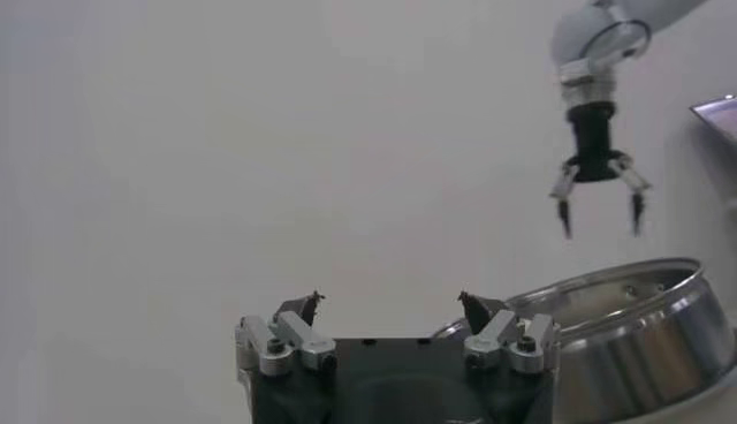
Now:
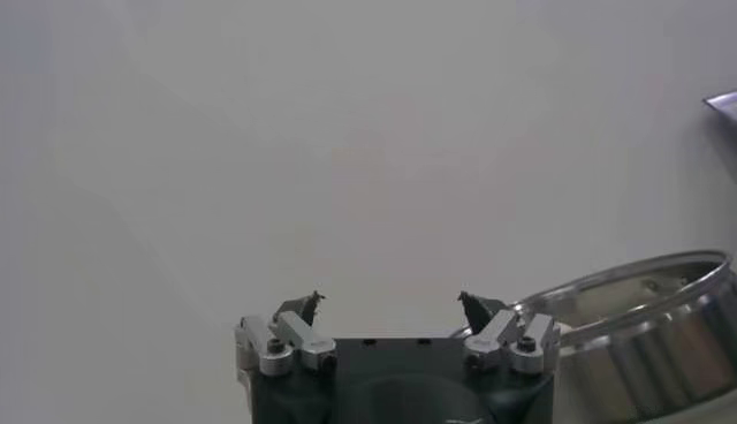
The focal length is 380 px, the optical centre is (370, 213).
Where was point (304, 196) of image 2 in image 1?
[295, 190]
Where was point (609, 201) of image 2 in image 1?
[596, 204]
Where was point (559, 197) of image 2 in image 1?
[547, 199]
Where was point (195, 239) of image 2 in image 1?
[183, 230]
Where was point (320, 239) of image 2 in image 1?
[310, 233]
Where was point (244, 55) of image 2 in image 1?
[238, 47]
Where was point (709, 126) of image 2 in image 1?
[695, 133]
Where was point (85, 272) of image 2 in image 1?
[71, 261]
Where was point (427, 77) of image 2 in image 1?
[421, 75]
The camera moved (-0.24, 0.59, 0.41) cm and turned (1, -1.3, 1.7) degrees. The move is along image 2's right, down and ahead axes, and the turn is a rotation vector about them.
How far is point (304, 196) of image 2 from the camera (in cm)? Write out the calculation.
Match in image 1: (295, 190)
Lens distortion: small
Corrected for the turn = (295, 190) rotated by (-1, 1.3, -1.7) degrees = (303, 199)
Disparity in y = 199 - 196 = 3 px, too small to triangulate
Depth ≈ 73.2 cm
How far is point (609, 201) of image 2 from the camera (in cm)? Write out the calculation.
Match in image 1: (596, 204)
Lens distortion: small
Corrected for the turn = (596, 204) rotated by (-1, 1.3, -1.7) degrees = (607, 204)
Disparity in y = 204 - 201 = 3 px, too small to triangulate
Depth ≈ 86.7 cm
